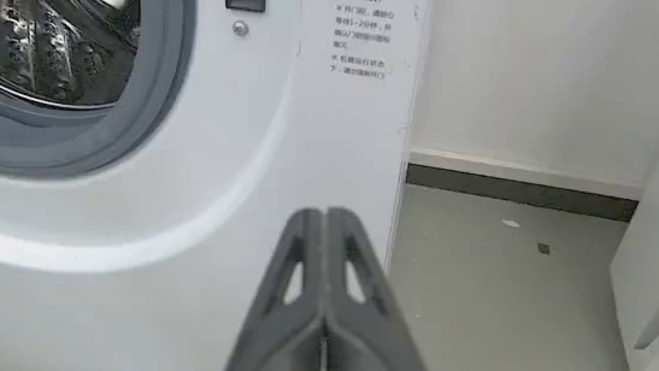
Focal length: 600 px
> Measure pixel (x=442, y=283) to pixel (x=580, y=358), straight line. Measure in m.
Somewhere around 0.193 meters.
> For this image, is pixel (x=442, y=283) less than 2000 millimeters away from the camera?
Yes.
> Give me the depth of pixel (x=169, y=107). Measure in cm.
Looks like 39.0 centimeters.
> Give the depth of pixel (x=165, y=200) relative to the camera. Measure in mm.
About 434 millimeters.
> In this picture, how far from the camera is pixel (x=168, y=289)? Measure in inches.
18.2 inches or so.
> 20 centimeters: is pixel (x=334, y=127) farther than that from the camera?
Yes.
